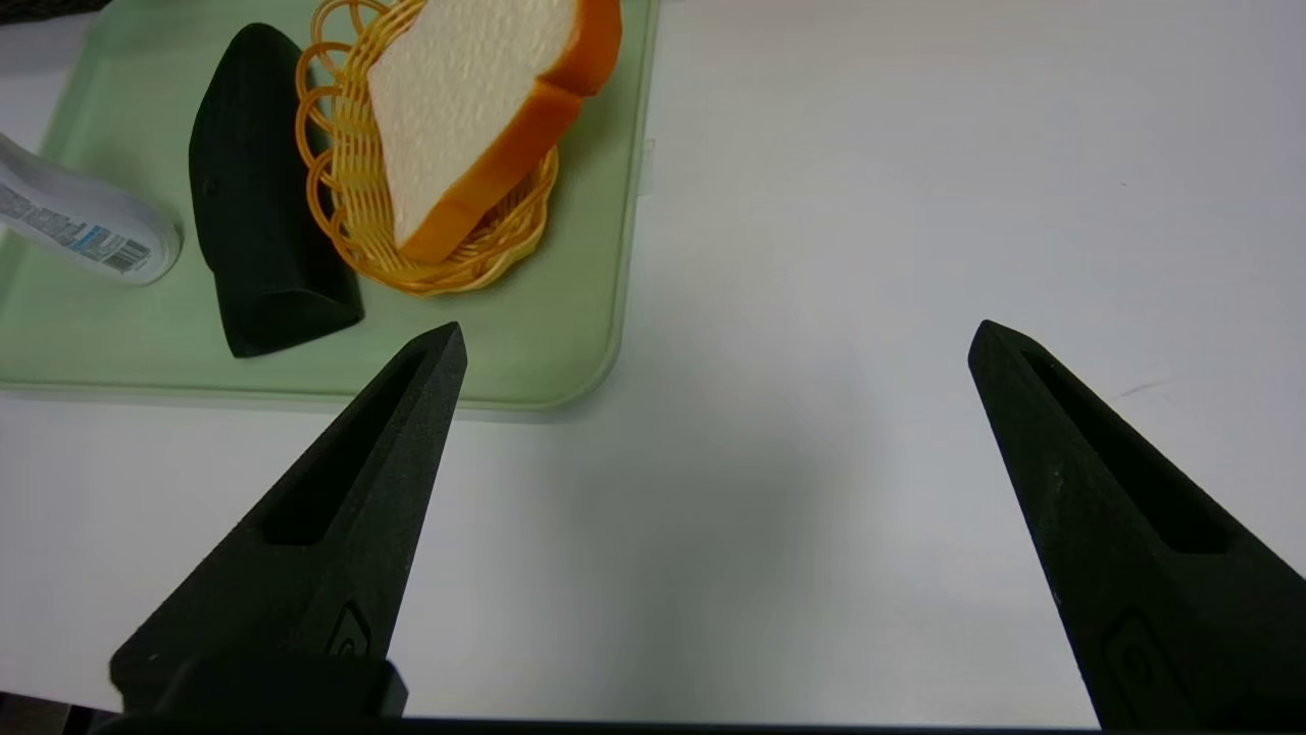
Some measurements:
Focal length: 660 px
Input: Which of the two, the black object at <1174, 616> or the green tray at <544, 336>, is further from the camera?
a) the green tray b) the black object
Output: a
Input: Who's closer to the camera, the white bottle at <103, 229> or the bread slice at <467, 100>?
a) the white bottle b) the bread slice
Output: b
